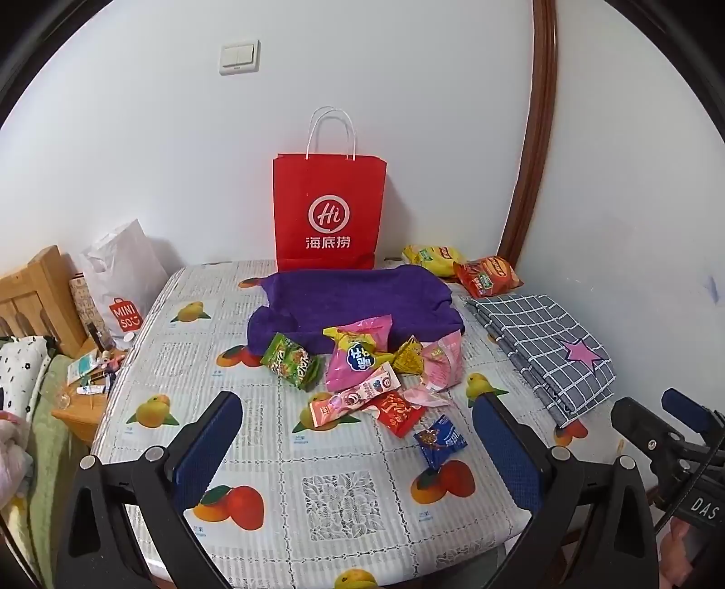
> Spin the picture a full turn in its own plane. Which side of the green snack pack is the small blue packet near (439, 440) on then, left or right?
right
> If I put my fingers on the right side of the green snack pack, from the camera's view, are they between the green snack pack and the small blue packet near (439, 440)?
yes
